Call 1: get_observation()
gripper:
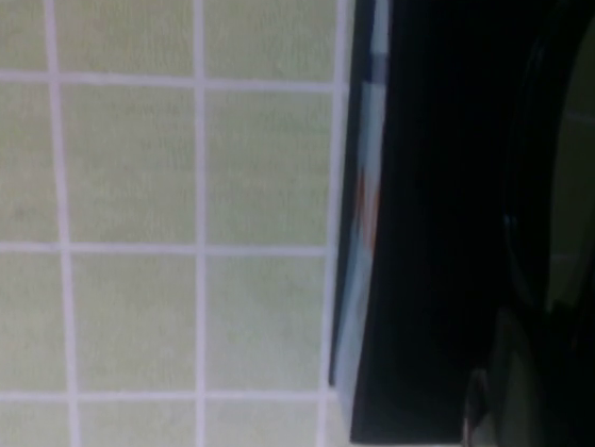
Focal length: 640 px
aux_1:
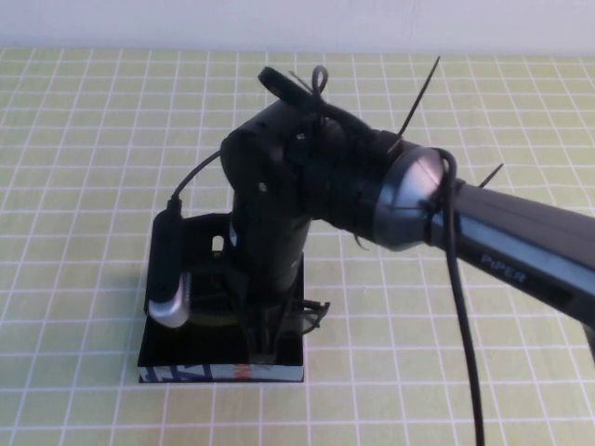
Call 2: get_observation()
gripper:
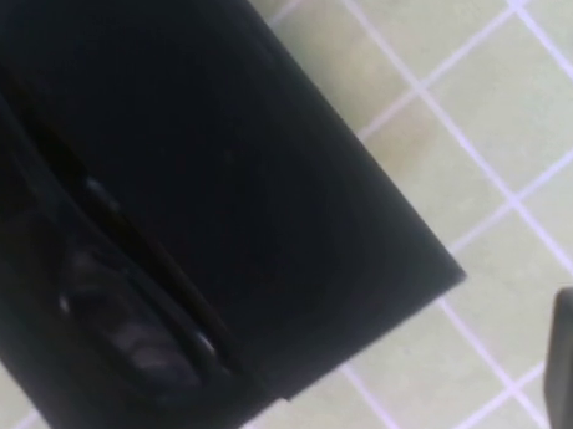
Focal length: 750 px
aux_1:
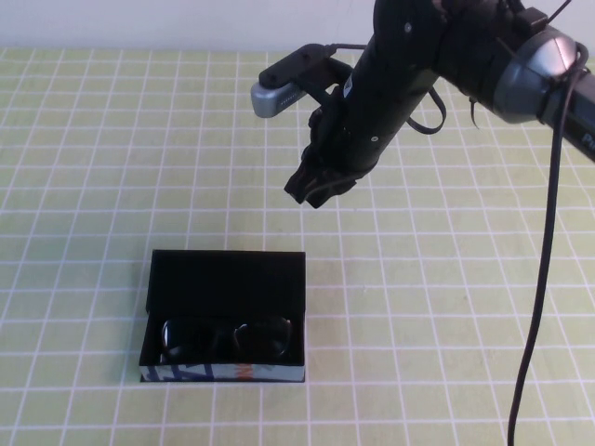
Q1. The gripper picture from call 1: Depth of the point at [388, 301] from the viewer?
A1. 0.165 m

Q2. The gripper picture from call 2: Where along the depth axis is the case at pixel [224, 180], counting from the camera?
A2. 0.209 m

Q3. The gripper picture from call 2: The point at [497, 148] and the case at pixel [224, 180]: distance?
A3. 0.097 m

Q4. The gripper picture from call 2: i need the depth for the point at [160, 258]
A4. 0.219 m

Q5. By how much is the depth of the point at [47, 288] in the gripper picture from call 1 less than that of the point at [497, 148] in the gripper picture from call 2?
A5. 0.051 m

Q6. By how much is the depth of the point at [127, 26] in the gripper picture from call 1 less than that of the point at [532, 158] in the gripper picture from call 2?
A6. 0.066 m

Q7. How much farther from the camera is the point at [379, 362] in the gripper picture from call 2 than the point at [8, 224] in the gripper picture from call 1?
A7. 0.065 m

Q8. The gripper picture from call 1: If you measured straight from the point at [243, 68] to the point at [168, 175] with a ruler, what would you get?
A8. 0.038 m

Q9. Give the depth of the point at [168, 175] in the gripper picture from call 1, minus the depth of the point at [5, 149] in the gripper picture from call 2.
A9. -0.035 m

